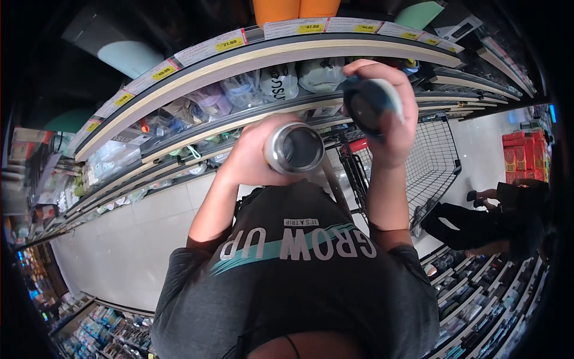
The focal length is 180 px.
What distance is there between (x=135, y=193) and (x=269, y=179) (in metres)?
1.58

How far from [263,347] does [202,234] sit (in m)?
0.25

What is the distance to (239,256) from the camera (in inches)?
8.32

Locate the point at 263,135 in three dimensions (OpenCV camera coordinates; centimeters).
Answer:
(-2.5, -6.5, 22.6)

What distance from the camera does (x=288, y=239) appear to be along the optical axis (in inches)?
9.75

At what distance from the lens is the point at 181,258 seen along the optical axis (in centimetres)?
26.7

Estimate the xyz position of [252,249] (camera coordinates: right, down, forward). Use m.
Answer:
(-0.039, 0.079, 0.222)

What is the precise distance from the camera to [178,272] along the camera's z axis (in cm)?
23.5

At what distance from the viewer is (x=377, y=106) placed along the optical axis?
0.13 metres

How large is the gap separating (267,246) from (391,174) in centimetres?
19.3

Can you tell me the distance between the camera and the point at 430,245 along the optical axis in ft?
4.91

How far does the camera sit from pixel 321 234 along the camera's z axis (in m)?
0.26

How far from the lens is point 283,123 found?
21.9 cm

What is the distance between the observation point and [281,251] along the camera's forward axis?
0.23 meters

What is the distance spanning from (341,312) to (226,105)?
52.2cm

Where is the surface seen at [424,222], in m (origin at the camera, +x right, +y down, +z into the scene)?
(1.343, 0.342, 1.338)
